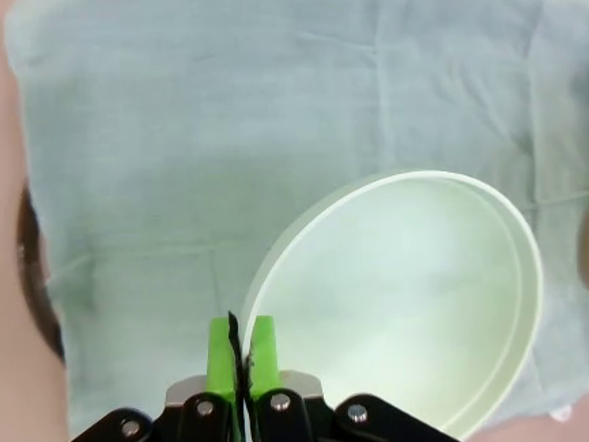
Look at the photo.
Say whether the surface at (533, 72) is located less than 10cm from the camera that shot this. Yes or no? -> no
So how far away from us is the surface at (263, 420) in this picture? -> 10.0cm
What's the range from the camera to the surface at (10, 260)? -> 25.9cm
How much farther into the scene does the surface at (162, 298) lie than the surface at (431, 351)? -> 8.9cm
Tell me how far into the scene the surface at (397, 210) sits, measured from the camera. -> 16.6cm
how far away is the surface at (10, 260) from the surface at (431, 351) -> 23.5cm
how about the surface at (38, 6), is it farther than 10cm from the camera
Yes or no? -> yes
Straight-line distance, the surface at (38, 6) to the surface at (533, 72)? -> 31.4cm
